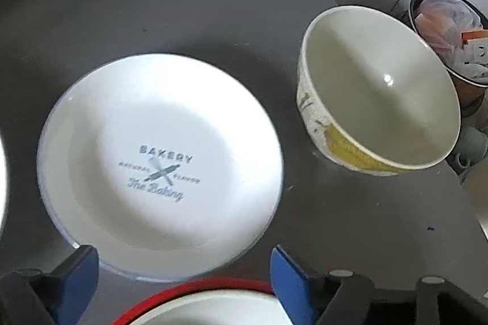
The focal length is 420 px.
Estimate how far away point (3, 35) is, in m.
0.345
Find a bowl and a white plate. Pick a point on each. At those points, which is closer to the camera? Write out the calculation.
Bowl: at (378, 105), depth ≈ 36.7 cm
White plate: at (160, 159), depth ≈ 31.2 cm
Comparison: 31.2 < 36.7
Closer to the camera: white plate
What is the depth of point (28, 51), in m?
0.341
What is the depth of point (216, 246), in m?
0.281
